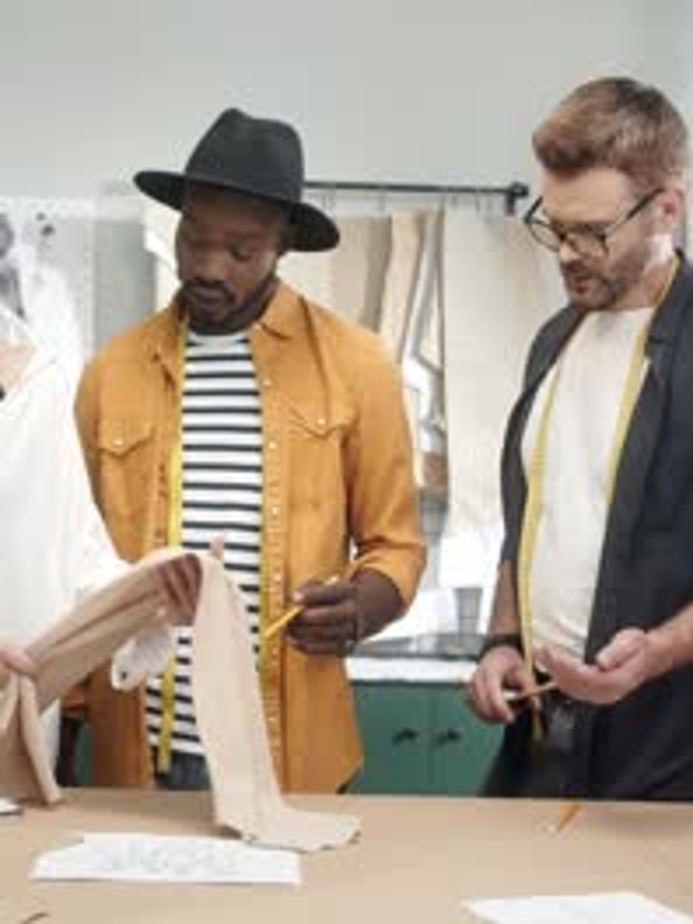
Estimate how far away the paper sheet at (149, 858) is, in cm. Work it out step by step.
Edges: (34, 860), (302, 867)
True size ~ 33.7 cm
Apparent size = sqrt((302 - 34)**2 + (867 - 860)**2) = 268 px
Focal length ~ 1690 px
Distance = focal length * true size / apparent size = 1690 * 33.7 / 268 = 212.5 cm
